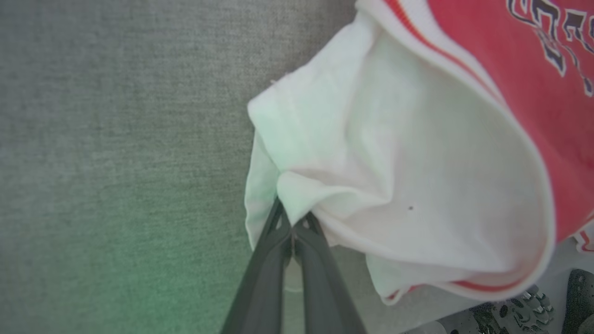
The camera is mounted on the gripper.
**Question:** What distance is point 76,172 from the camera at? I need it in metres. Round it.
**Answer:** ~0.08m

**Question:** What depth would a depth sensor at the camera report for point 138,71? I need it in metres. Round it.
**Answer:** ~0.08m

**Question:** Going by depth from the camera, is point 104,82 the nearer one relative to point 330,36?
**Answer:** Yes

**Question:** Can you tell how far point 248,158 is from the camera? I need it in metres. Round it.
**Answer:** ~0.10m

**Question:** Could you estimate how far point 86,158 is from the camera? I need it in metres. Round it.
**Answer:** ~0.08m

